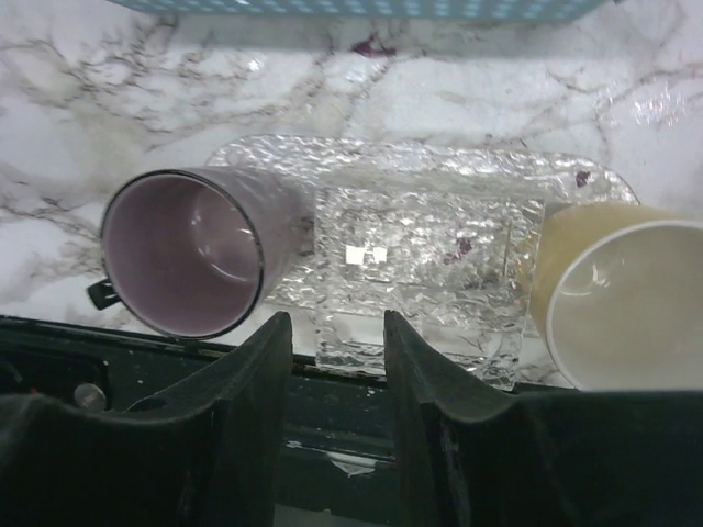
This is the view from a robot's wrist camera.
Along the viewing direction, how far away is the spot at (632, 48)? 23.3 centimetres.
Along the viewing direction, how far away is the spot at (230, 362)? 9.9 centimetres.
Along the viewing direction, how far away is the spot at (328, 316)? 30.8 centimetres.
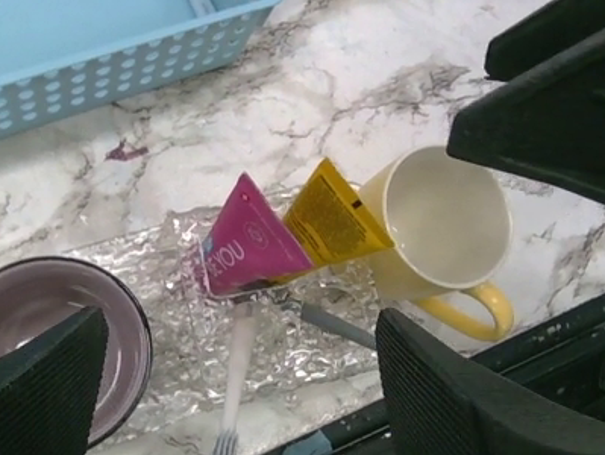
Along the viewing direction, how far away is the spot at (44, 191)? 35.6 centimetres.
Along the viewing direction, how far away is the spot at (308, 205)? 27.5 centimetres.
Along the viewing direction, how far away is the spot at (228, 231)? 27.2 centimetres.
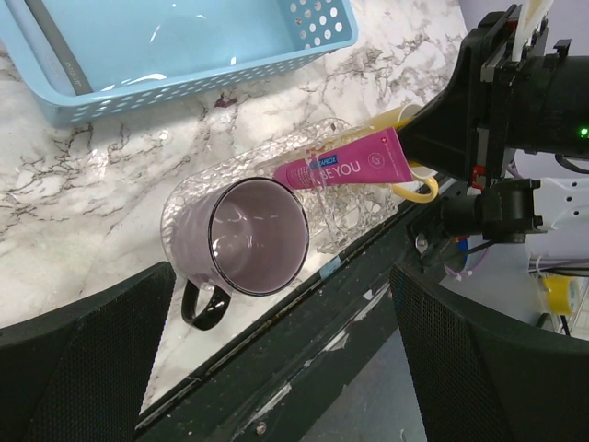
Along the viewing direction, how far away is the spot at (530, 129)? 21.3 centimetres.
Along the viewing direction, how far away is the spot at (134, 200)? 30.1 centimetres.
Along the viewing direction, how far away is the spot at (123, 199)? 29.6 centimetres.
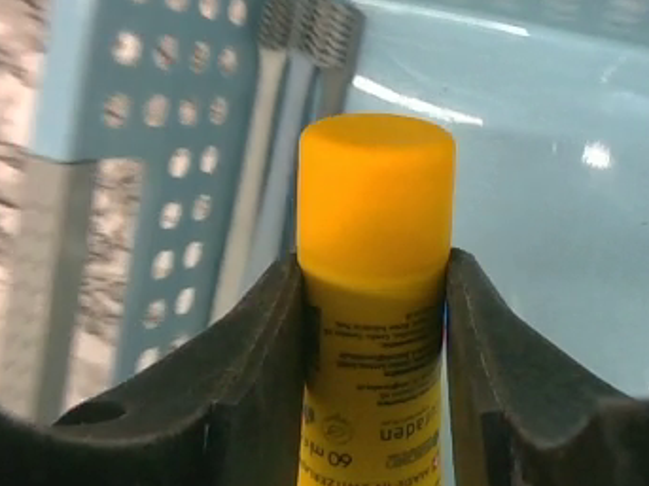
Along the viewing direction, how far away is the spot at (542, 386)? 8.0 centimetres.
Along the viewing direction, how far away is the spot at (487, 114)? 21.6 centimetres.
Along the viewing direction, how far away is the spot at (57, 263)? 17.5 centimetres.
